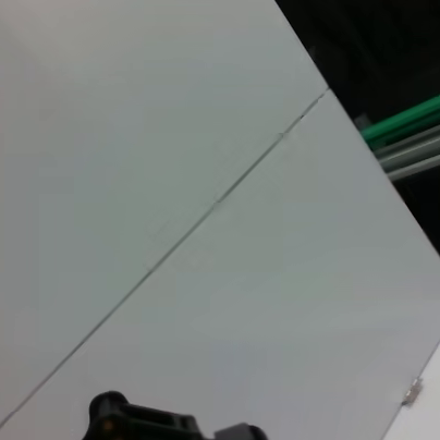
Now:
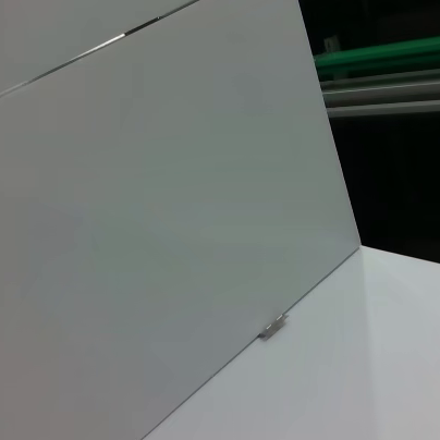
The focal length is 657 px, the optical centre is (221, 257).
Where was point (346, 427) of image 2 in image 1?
out of view
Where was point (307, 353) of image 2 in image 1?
out of view
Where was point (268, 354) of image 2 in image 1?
[418, 417]
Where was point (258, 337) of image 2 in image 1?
[402, 404]
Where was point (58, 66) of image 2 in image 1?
[188, 231]
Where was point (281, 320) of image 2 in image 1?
[418, 384]
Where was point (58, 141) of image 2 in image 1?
[202, 287]
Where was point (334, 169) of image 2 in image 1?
[420, 239]
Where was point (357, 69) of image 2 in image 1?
[393, 135]
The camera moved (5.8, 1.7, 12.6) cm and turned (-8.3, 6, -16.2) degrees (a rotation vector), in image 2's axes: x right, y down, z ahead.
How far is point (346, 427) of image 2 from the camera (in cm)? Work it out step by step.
Match in image 1: out of view, so can't triangulate
Estimated depth ≈ 65.5 cm
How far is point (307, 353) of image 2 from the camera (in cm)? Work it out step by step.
Match in image 1: out of view, so can't triangulate
Estimated depth ≈ 77.4 cm
